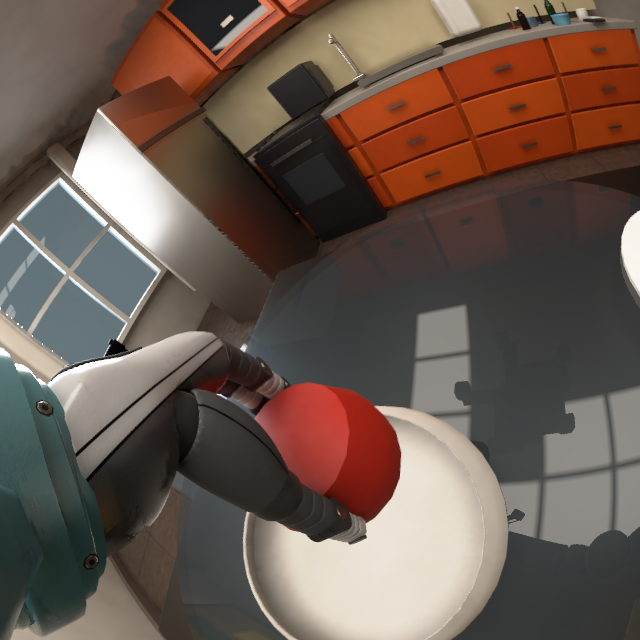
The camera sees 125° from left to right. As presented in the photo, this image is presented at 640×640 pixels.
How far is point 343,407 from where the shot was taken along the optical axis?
138 millimetres

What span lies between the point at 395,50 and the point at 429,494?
2367 mm

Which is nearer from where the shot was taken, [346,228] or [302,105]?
[302,105]

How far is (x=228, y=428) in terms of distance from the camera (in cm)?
7.8

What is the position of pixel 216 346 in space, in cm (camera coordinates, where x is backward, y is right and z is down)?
(-12.0, -4.4, 1.1)

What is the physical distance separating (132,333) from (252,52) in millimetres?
2654

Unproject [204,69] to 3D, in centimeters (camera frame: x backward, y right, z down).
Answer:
(-145.4, -83.8, -181.7)

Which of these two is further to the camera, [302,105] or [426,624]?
[302,105]

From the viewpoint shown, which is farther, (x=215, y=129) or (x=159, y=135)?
(x=215, y=129)

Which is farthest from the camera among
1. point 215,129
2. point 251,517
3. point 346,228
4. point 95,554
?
point 346,228

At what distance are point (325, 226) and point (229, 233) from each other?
0.87m

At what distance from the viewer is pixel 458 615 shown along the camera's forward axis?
5.43 inches

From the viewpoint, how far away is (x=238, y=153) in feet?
5.67

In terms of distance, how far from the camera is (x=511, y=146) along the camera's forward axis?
53.99 inches

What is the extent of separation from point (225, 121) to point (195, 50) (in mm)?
777

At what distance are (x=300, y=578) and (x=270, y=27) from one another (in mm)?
2411

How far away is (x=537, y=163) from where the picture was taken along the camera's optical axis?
1.41m

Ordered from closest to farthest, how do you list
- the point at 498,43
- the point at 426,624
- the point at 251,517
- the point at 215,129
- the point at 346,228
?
1. the point at 426,624
2. the point at 251,517
3. the point at 498,43
4. the point at 215,129
5. the point at 346,228

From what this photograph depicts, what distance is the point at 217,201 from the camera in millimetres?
1593

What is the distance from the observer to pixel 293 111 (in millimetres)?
1684

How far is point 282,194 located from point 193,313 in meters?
1.66

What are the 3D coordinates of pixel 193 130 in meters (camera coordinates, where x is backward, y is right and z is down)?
(-1.484, -0.813, -1.218)

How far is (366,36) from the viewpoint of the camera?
4.338ft
